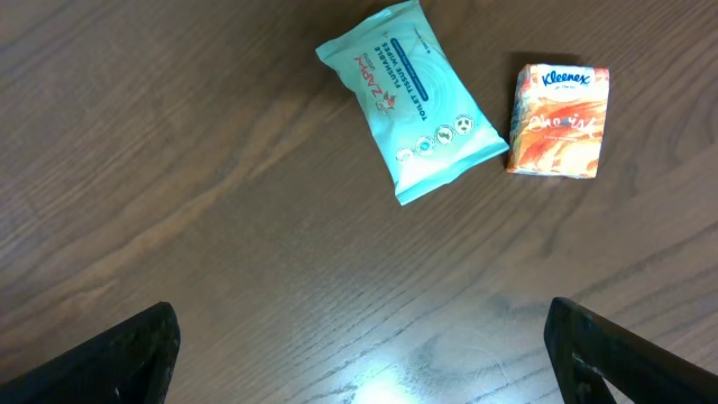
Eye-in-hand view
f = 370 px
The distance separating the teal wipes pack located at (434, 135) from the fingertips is 184 mm.
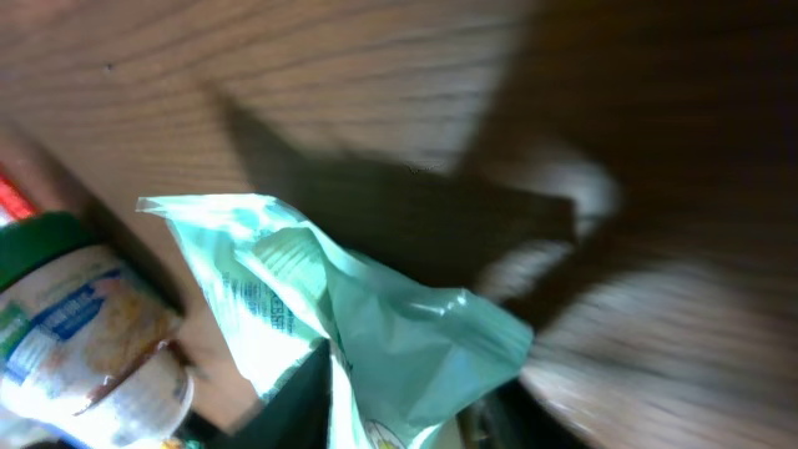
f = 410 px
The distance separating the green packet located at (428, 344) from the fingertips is 20 mm.
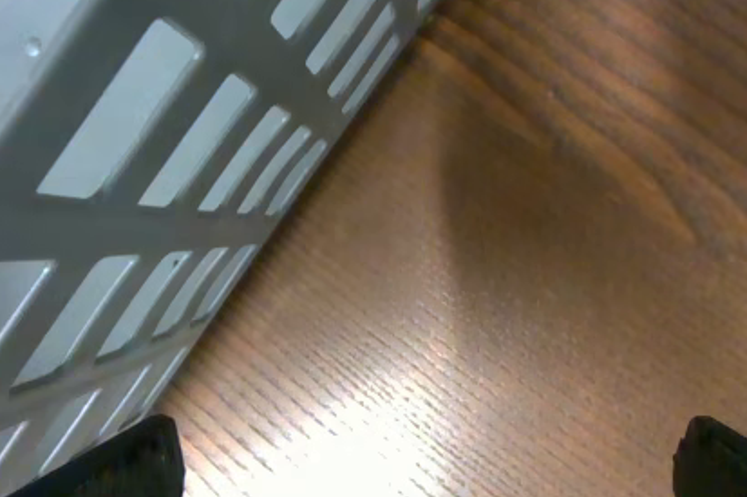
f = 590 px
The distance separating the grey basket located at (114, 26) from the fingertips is 78 mm.
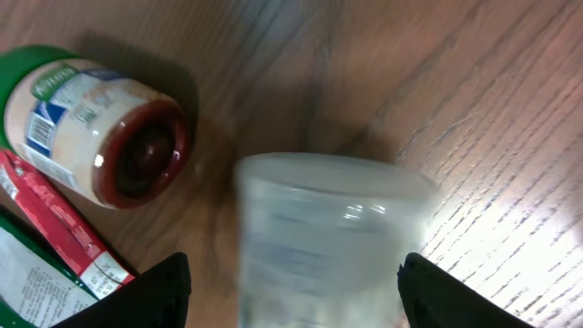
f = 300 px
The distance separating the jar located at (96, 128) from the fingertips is 102 mm.
